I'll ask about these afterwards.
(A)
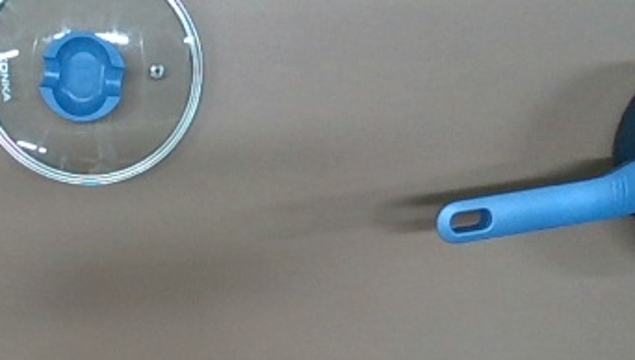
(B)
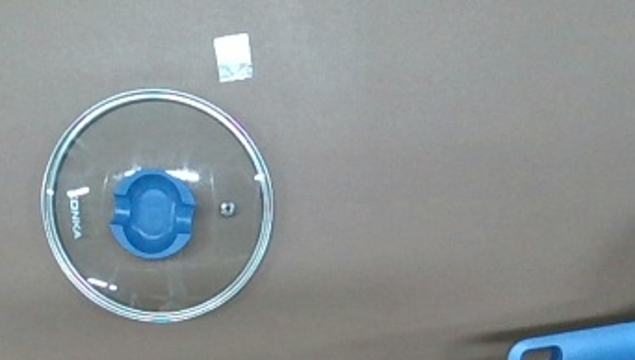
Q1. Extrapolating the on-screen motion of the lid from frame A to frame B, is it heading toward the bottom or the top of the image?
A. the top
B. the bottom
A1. B

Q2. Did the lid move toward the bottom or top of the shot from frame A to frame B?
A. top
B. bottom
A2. B

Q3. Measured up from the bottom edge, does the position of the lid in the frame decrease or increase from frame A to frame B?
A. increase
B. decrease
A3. B

